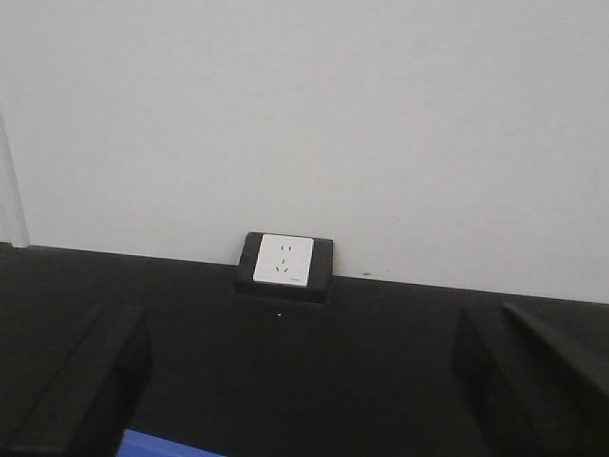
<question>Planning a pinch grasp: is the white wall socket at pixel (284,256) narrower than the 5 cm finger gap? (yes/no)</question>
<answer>no</answer>
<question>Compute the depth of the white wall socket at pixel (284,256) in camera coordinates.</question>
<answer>755 mm</answer>
